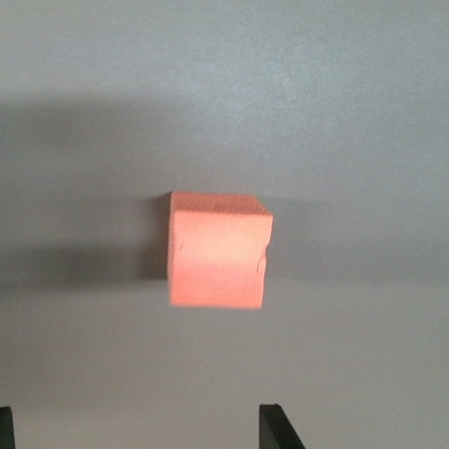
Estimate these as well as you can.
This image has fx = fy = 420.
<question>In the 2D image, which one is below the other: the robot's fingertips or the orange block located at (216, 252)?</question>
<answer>the robot's fingertips</answer>
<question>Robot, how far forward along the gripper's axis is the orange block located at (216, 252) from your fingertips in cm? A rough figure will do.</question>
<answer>9 centimeters</answer>
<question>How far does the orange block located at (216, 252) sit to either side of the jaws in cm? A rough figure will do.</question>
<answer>right: 4 centimeters</answer>
